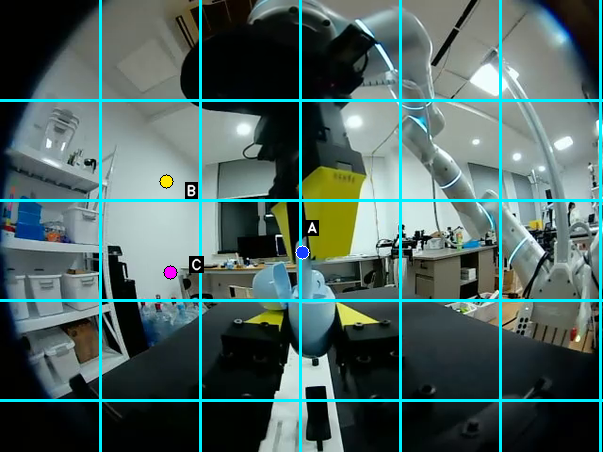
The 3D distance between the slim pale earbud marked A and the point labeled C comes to 269 cm.
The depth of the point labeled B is 207 cm.
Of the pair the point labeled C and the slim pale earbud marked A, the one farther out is the point labeled C.
